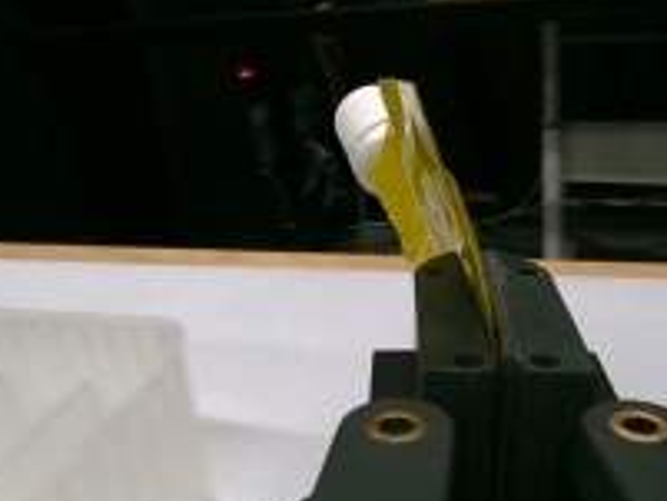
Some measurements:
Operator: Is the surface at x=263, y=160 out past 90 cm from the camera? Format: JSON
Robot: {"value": true}
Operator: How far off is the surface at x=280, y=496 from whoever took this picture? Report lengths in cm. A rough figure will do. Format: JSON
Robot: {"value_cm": 34}
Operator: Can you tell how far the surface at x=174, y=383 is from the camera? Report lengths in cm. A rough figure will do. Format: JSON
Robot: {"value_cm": 31}
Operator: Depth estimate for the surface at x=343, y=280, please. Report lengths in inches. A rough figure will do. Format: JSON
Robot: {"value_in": 21}
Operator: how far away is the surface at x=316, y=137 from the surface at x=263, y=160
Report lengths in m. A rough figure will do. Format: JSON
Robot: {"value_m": 0.25}
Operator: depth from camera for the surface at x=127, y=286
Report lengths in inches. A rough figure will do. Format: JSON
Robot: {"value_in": 23}
